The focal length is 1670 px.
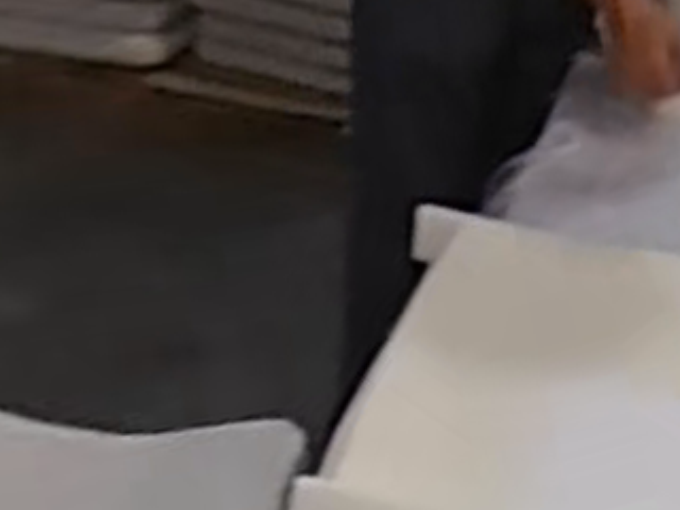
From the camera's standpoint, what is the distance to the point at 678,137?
72.76 inches

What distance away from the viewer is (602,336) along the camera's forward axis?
1.414 meters

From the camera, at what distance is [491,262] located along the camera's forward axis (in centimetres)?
151.6

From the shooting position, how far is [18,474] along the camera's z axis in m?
1.546

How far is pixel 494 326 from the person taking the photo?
1426mm

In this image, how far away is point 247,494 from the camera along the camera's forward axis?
1.511m
